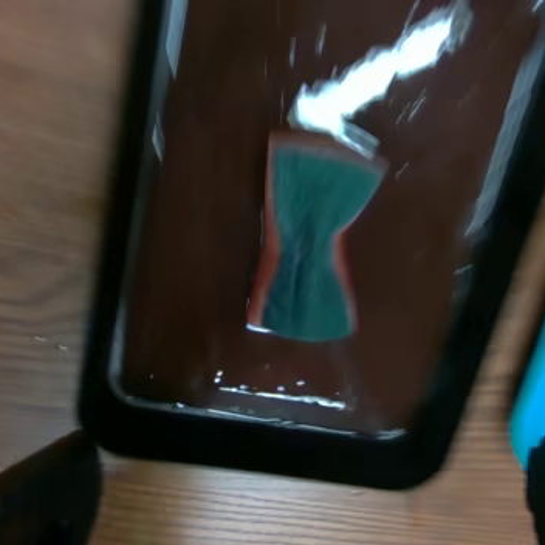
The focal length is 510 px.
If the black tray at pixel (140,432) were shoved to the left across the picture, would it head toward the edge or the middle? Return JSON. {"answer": "the edge"}
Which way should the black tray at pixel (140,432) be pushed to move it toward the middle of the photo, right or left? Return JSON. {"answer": "right"}
